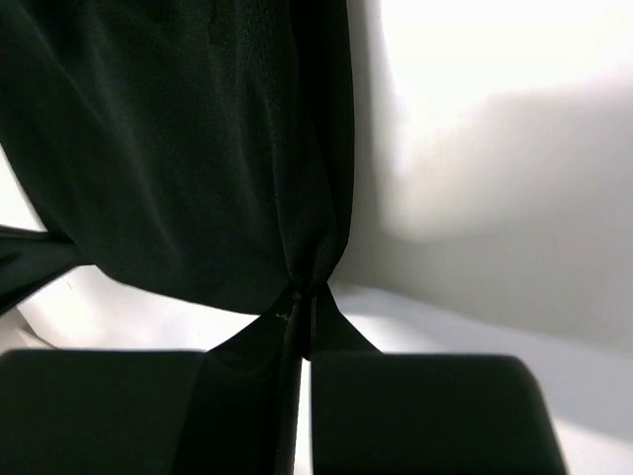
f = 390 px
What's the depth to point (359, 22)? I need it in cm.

10.1 cm

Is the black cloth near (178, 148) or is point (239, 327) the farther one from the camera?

point (239, 327)

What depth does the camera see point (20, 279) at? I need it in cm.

23.0 cm

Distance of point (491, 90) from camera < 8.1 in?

yes

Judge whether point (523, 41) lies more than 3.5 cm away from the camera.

yes

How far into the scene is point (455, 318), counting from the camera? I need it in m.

0.133 m

